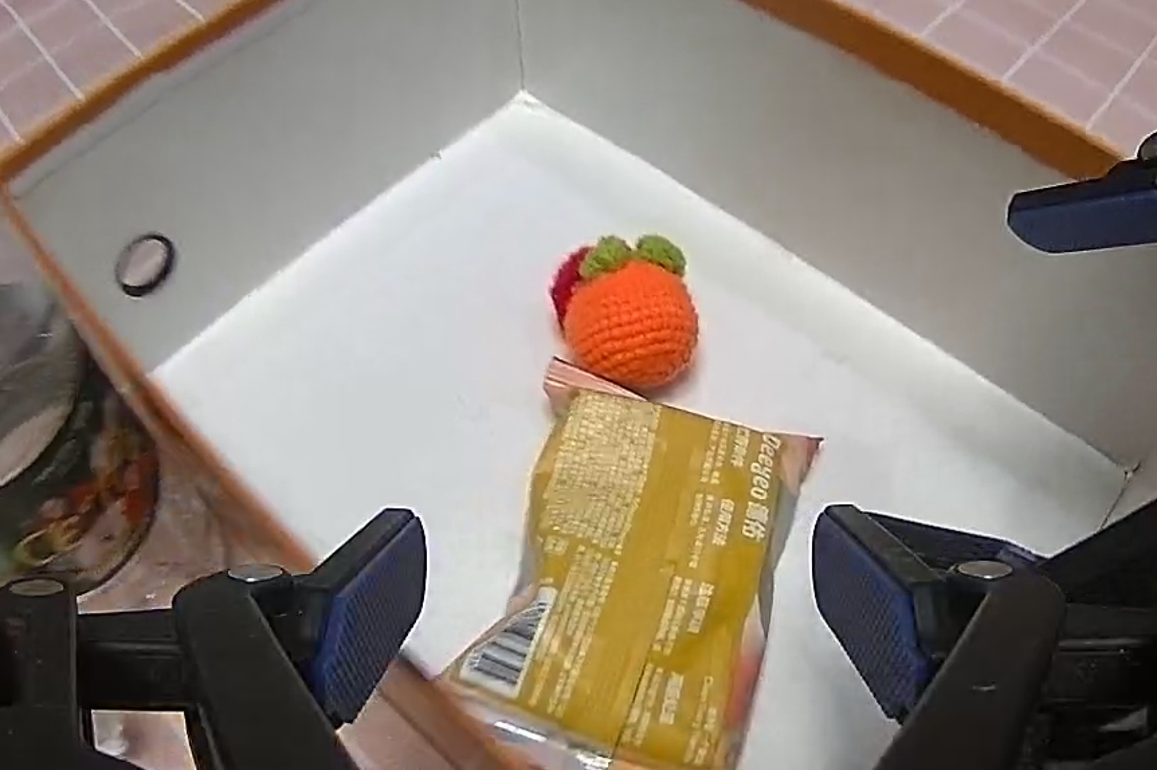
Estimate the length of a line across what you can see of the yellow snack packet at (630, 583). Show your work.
Physical size ≈ 6.9 cm
Opposite edges: (525, 556), (765, 618)
Size in pixels = √((765 − 525)² + (618 − 556)²) = 248 px
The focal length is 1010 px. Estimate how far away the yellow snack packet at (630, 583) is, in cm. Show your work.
Depth = focal length × physical size ÷ size in pixels = 1010 × 6.9 ÷ 248 = 28.1 cm
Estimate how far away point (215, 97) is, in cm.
30.1
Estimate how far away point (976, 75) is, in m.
0.267
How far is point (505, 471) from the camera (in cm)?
32.2
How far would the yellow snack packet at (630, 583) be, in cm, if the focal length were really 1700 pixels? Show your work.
Depth = focal length × physical size ÷ size in pixels = 1700 × 6.9 ÷ 248 = 47.3 cm
